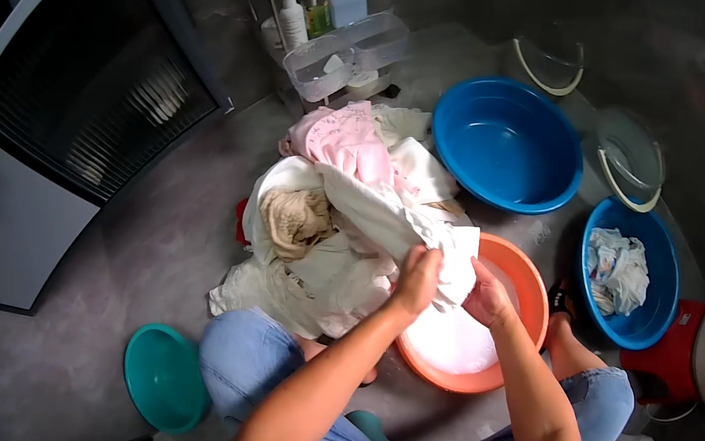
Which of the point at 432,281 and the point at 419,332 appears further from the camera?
the point at 419,332

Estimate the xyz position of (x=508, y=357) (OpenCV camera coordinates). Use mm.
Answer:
(224, 198, 373)

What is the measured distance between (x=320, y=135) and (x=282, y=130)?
0.951 feet

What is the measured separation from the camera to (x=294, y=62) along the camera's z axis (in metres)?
0.65

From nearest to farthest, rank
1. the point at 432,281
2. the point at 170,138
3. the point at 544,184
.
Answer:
the point at 432,281
the point at 170,138
the point at 544,184

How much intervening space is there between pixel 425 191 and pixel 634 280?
2.266 feet

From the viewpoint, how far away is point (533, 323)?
0.62 meters

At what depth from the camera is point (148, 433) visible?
2.207 feet

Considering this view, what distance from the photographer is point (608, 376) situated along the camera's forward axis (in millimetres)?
309

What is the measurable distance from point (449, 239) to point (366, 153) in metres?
0.40

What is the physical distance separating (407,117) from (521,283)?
61.5 cm

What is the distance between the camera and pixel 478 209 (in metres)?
0.85

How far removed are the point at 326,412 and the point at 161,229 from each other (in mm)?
931

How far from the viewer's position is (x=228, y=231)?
2.934ft

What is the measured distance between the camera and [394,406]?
27.44 inches

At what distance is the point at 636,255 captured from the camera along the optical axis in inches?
25.91

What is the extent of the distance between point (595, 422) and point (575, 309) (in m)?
0.48

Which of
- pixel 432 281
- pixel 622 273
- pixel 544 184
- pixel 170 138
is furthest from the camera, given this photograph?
pixel 544 184

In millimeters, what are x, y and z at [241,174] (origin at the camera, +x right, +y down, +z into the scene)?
(-366, -155, 964)

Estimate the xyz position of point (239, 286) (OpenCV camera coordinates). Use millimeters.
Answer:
(-298, 165, 756)

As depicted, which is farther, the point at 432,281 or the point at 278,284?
the point at 278,284

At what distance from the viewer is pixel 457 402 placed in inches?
26.94
